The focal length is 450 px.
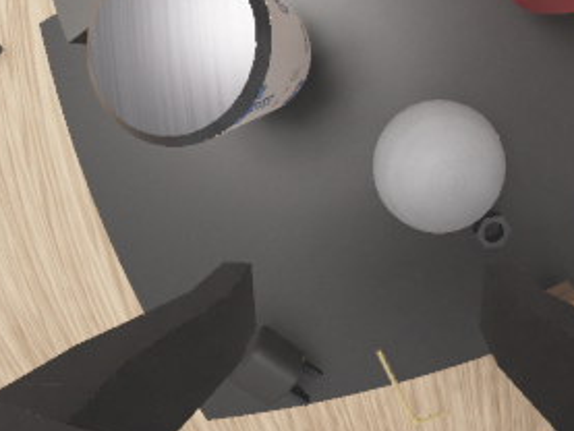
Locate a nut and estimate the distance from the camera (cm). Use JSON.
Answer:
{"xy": [498, 235], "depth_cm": 25.0}

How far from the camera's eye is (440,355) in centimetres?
28.6

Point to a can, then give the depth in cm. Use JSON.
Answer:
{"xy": [191, 46], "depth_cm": 12.9}

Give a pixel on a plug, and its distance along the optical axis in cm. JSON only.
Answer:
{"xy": [272, 369], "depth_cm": 26.7}

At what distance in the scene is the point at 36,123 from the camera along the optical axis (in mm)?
281

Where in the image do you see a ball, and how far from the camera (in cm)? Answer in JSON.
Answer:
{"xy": [438, 166], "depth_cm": 18.4}

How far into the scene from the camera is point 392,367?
29.4cm

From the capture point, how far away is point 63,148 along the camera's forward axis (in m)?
0.283

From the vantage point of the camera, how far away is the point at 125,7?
12.8cm

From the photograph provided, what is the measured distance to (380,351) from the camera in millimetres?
288

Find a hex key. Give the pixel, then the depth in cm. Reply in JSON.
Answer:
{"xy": [403, 398], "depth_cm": 29.8}

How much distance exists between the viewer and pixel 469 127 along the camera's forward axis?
0.607ft

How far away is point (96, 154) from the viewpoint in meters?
0.279
